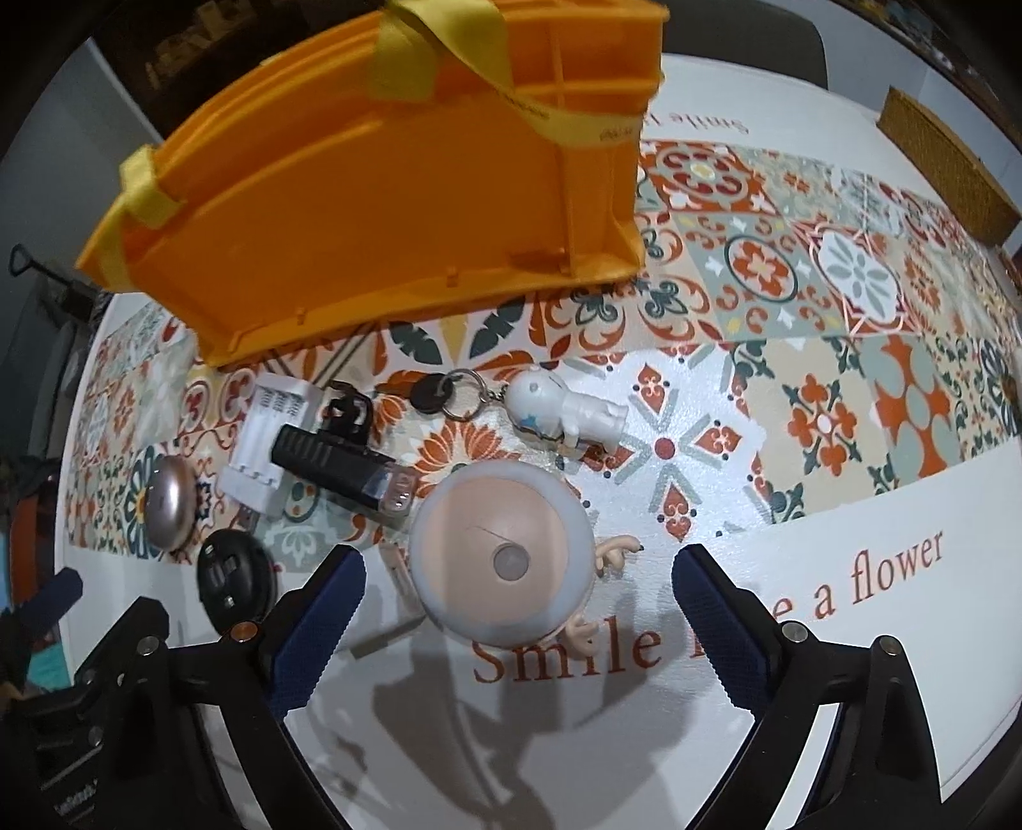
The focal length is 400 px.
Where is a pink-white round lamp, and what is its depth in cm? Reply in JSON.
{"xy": [502, 553], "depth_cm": 13.1}
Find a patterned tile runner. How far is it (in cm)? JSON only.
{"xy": [830, 320], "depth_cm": 17.3}
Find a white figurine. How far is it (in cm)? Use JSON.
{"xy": [565, 415], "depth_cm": 15.4}
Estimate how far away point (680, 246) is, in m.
0.20
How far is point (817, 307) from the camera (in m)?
0.18
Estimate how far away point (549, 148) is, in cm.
11.6
